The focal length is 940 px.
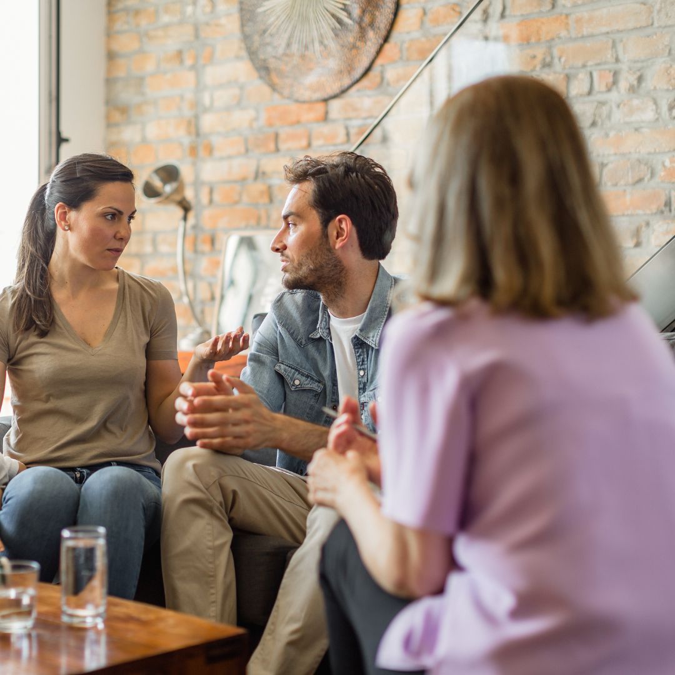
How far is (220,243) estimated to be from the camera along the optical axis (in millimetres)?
3846

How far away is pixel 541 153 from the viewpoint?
92cm

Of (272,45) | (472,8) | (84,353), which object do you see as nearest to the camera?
(84,353)

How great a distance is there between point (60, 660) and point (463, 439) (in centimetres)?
55

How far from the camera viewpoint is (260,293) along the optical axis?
3420 millimetres

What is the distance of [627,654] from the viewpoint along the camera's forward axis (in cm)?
86

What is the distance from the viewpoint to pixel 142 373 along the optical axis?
2.05 metres

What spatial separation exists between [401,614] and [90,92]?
3548mm

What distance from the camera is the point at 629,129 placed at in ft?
7.14

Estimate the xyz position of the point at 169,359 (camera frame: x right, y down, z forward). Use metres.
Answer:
(-0.38, 0.05, 2.11)

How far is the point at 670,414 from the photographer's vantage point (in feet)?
2.98

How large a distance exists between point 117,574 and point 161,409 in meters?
0.46

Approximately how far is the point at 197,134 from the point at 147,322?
6.53 feet

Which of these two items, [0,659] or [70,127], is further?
[70,127]

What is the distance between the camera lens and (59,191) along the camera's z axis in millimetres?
2080

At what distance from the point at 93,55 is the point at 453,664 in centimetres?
371

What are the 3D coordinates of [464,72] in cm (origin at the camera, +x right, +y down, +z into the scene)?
(33, -69, 244)

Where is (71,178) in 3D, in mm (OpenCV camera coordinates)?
(-587, -351, 2072)

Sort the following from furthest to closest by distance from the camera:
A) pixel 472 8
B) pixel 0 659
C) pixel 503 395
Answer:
pixel 472 8 > pixel 0 659 > pixel 503 395

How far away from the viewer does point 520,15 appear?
2.27m

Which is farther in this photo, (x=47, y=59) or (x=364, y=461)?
(x=47, y=59)

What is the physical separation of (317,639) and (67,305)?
935 mm

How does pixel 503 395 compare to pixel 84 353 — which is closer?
pixel 503 395
